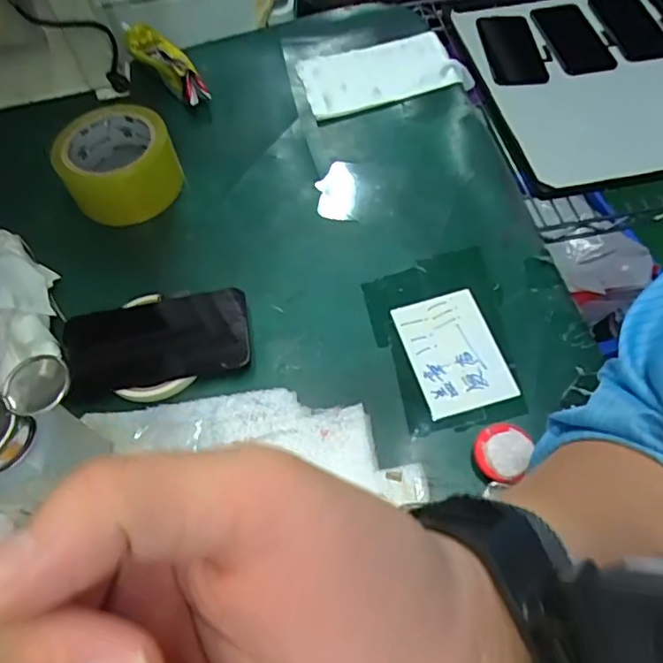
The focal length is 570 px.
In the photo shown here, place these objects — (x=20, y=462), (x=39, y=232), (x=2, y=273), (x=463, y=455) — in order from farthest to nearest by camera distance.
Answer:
(x=39, y=232) → (x=2, y=273) → (x=463, y=455) → (x=20, y=462)

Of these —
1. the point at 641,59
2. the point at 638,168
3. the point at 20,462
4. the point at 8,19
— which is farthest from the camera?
the point at 638,168

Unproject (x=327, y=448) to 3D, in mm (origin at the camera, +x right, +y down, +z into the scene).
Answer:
(-3, 79, 383)

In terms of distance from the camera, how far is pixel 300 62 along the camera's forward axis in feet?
1.952

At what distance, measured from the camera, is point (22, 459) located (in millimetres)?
303

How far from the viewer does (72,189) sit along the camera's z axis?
49.2 cm

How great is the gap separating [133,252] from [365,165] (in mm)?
224

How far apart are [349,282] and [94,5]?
0.380 metres

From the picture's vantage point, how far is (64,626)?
0.327 ft

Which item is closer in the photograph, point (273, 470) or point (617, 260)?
point (273, 470)

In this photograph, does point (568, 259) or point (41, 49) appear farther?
point (568, 259)

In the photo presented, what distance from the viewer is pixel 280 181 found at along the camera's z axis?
0.537m

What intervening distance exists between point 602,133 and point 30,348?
2.508 ft

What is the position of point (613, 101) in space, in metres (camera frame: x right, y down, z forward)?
(0.375, -0.307, 0.757)

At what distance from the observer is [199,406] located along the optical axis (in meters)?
0.402

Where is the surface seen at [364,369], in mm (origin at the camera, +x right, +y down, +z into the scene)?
(25, 29, 432)

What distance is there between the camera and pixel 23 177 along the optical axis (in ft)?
1.744

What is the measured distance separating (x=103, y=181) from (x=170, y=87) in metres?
0.165

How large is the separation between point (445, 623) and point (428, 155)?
0.465 m

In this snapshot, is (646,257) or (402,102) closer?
(402,102)

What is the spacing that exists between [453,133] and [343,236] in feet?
0.489

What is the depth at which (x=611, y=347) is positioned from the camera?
1012 millimetres

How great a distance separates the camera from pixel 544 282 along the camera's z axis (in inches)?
17.93
